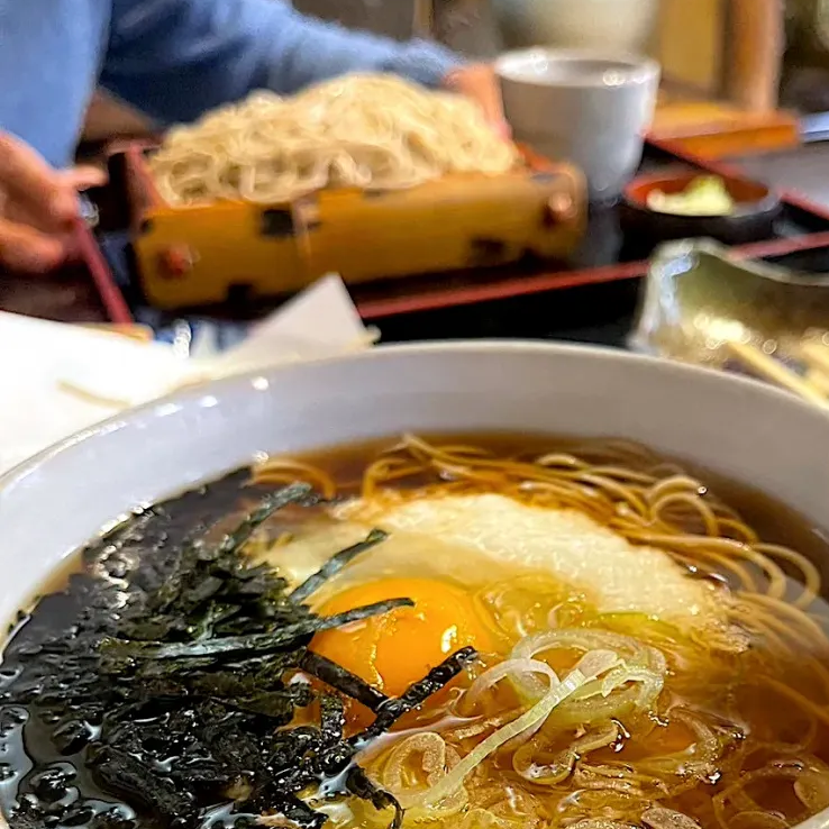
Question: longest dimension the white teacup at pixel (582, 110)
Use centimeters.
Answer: About 8cm

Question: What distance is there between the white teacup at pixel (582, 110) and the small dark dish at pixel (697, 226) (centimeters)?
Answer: About 10cm

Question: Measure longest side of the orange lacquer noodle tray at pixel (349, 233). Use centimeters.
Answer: About 19cm

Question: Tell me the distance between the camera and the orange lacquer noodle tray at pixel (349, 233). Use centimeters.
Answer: About 80cm

